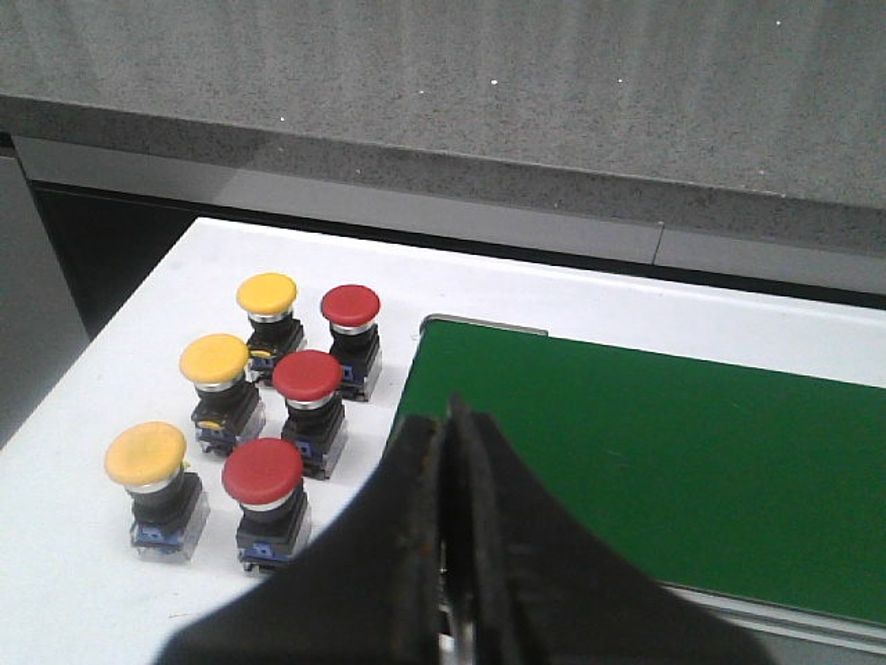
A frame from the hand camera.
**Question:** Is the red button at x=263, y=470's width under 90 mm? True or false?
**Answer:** true

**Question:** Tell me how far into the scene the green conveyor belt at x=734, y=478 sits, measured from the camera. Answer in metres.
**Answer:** about 0.346 m

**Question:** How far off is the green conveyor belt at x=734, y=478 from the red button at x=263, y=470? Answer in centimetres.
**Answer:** about 23.6 cm

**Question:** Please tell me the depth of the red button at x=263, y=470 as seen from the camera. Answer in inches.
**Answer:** about 13.2 in

